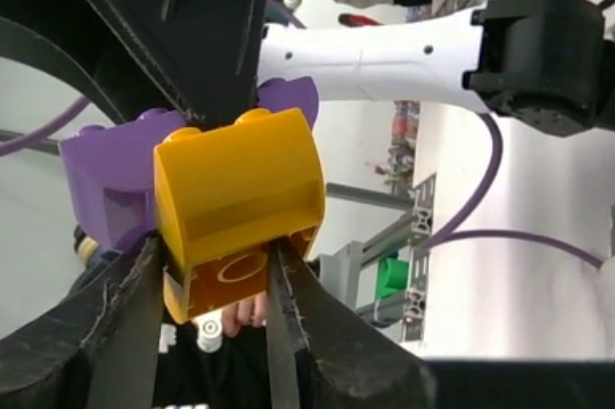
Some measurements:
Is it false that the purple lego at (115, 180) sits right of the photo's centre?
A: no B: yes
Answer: B
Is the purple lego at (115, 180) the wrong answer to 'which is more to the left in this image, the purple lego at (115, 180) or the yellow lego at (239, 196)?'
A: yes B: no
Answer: B
